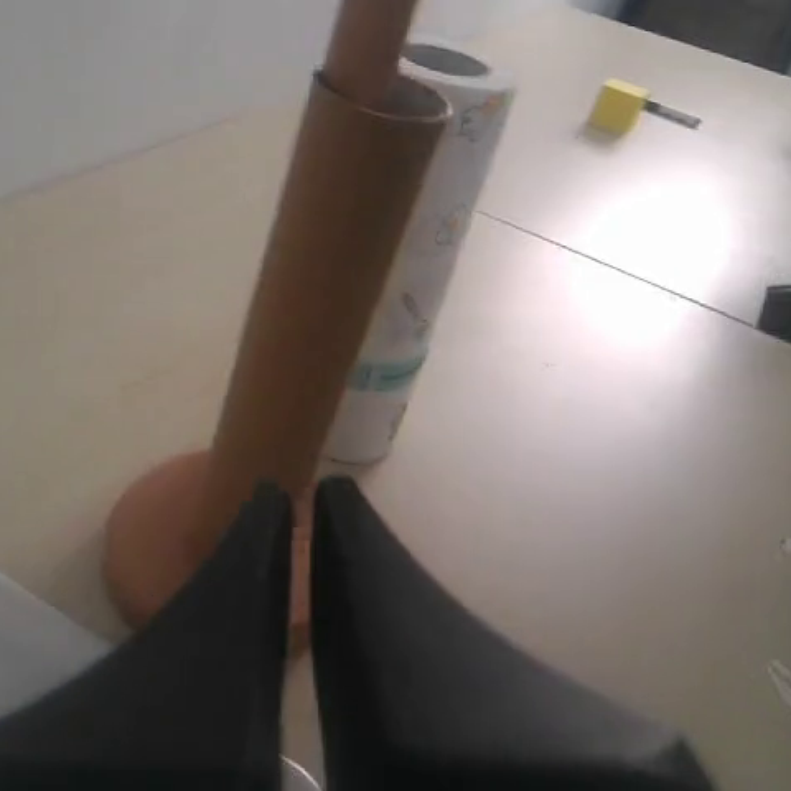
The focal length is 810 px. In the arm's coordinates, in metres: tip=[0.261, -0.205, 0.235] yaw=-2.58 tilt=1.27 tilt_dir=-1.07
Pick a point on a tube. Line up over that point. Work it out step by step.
Tube: at (322, 295)
Spot straight below the gripper: below the picture
Gap right in the picture ≈ 0.020 m
Gap up in the picture ≈ 0.181 m
Picture right, in the arm's axes = (cos(yaw), sin(yaw)) = (cos(-2.58), sin(-2.58)) = (-0.846, -0.533)
Picture up, in the arm's axes = (-sin(yaw), cos(yaw)) = (0.533, -0.846)
Move = gap right × picture right + gap up × picture up = 0.020 × (-0.846, -0.533) + 0.181 × (0.533, -0.846) = (0.080, -0.164) m
New position = tip + move = (0.261, -0.205) + (0.080, -0.164) = (0.341, -0.369) m
Distance to move = √(0.080² + (-0.164)²) = 0.182 m
Lined up already (within 0.02 m)? 0.182 ≥ 0.02, so no
